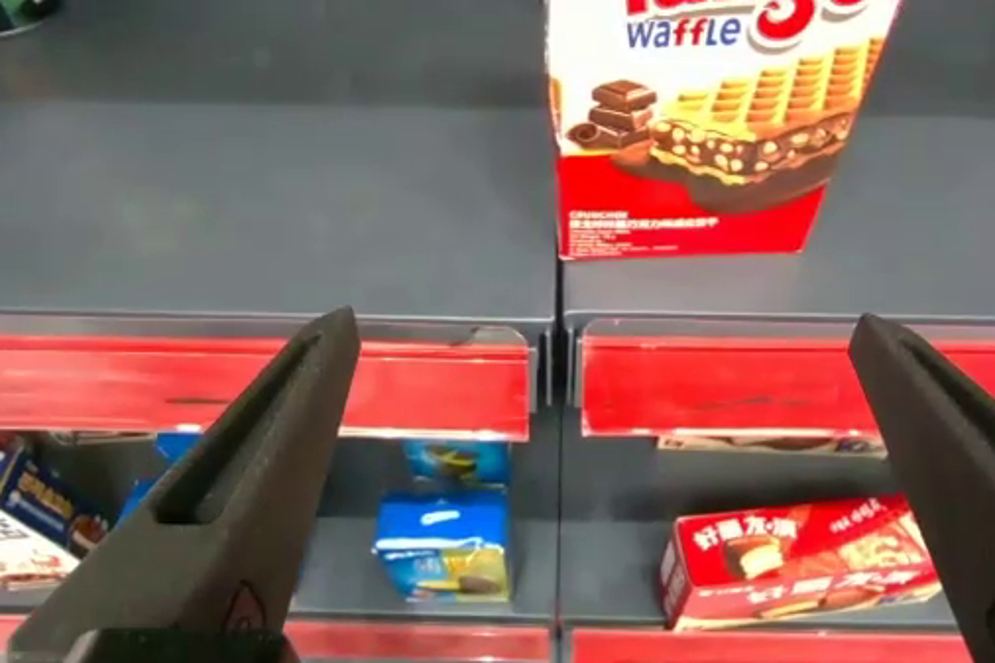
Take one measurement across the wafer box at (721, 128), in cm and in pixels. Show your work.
Physical size ≈ 9.7 cm
Edge pixels: (553, 128), (852, 128)
Size in pixels = 852 − 553 = 299 px
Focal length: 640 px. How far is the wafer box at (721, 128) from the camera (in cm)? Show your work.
Distance from the camera = focal length × physical size ÷ size in pixels = 640 × 9.7 ÷ 299 = 20.8 cm
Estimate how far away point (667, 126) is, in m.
0.20
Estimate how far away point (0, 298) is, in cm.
24.1
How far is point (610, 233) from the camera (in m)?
0.24
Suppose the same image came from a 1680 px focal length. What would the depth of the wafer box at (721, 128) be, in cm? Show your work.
Distance from the camera = focal length × physical size ÷ size in pixels = 1680 × 9.7 ÷ 299 = 54.5 cm
